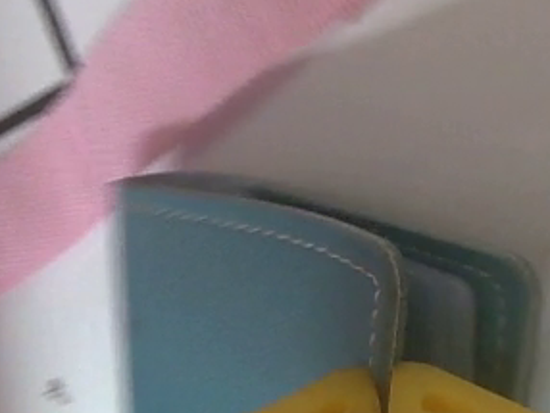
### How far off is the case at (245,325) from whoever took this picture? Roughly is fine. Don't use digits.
Five inches.

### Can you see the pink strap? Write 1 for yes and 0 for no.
1

